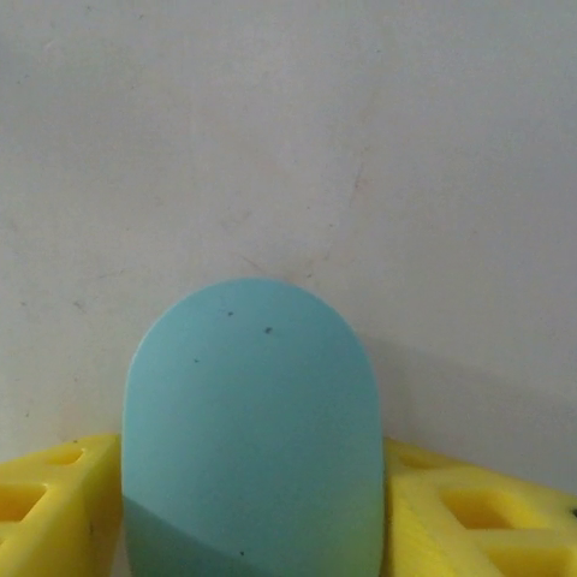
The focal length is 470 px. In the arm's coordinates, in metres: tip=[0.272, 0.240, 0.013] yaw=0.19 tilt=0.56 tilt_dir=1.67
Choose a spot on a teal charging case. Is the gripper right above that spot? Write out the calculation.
Teal charging case: at (251, 420)
Going straight down, the gripper lands at: (238, 457)
Offset right in the image ≈ 0.000 m
Offset up in the image ≈ 0.012 m
Image right, in the arm's axes = (cos(yaw), sin(yaw)) = (cos(0.19), sin(0.19)) = (0.982, 0.189)
Image up, in the arm's axes = (-sin(yaw), cos(yaw)) = (-0.189, 0.982)
Move = offset right * image right + offset up * image up = 0.000 * (0.982, 0.189) + 0.012 * (-0.189, 0.982) = (-0.002, 0.012) m
Goal = tip + move = (0.272, 0.240) + (-0.002, 0.012) = (0.270, 0.252) m
Length of the move = sqrt((-0.002)^2 + 0.012^2) = 0.012 m
Lined up (within 0.02 m)? 0.012 < 0.02, so yes
